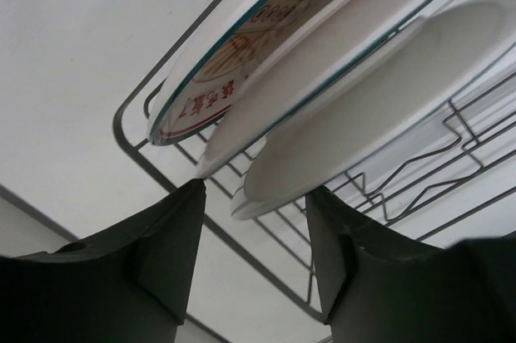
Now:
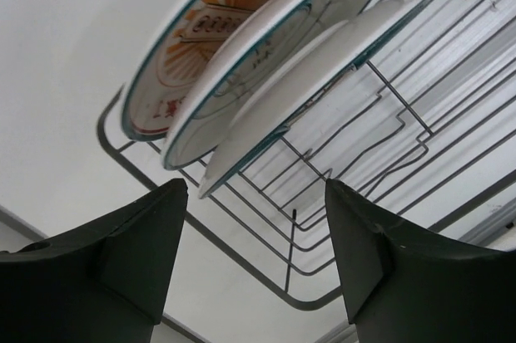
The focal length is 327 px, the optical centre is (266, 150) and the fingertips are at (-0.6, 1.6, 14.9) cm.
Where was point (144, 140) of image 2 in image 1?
[169, 144]
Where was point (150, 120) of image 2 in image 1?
[176, 121]
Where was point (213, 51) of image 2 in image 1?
[250, 39]
